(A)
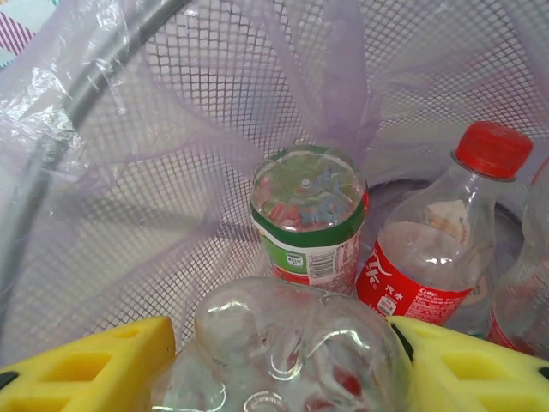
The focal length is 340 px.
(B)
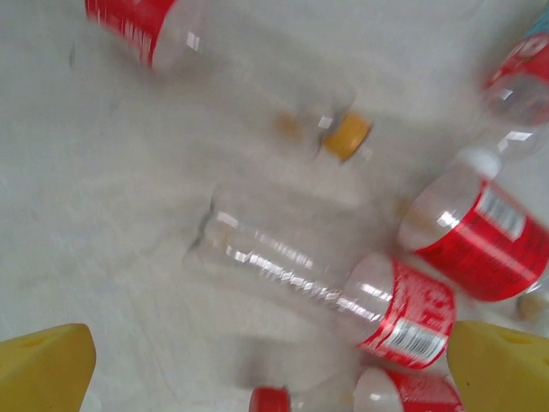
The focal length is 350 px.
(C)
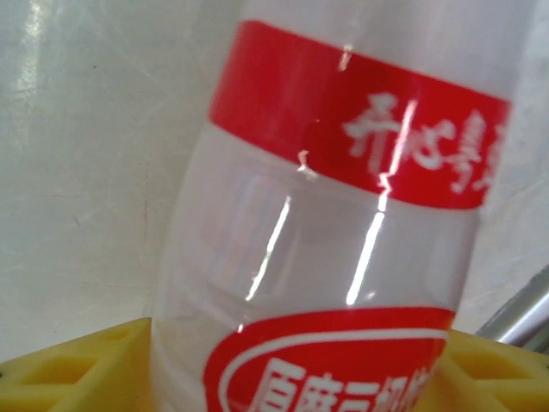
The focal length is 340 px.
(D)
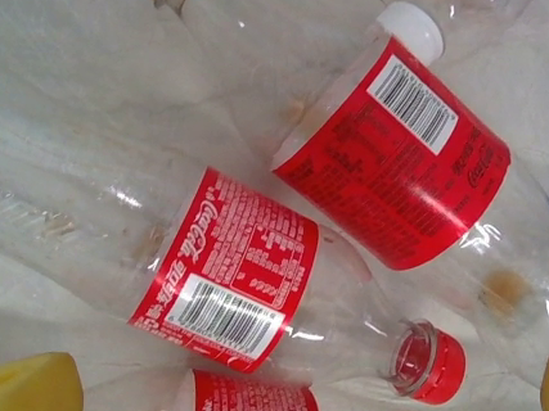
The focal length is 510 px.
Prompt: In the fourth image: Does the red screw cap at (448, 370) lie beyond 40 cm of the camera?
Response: No.

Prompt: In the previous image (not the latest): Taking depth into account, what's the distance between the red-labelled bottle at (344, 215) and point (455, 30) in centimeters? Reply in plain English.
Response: From the red-labelled bottle at (344, 215) to point (455, 30) it is 4.5 cm.

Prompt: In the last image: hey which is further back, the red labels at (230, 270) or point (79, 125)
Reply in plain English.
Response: Of the pair the red labels at (230, 270) and point (79, 125), the one farther out is point (79, 125).

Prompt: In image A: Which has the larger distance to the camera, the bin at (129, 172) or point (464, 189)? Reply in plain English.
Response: Between point (464, 189) and the bin at (129, 172), the one that lies farther from the camera is point (464, 189).

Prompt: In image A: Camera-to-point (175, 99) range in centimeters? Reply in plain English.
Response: Seen from the camera, point (175, 99) lies at a depth of 12.0 cm.

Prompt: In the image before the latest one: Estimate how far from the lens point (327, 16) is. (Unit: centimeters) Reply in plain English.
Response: Measured from the camera, point (327, 16) is 7.0 cm away.

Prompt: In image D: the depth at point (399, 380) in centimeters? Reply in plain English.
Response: Point (399, 380) lies at roughly 20.4 cm from the camera.

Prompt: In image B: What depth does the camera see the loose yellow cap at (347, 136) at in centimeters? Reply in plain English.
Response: The depth of the loose yellow cap at (347, 136) is 22.4 cm.

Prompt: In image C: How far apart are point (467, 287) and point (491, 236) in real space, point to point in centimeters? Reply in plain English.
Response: The 3D distance between point (467, 287) and point (491, 236) comes to 1.7 cm.

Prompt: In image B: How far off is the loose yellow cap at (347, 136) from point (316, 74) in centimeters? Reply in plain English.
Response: distance from point (316, 74) to the loose yellow cap at (347, 136) is roughly 7.6 cm

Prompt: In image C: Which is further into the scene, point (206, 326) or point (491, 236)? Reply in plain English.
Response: Between point (206, 326) and point (491, 236), the more distant from the lens is point (491, 236).

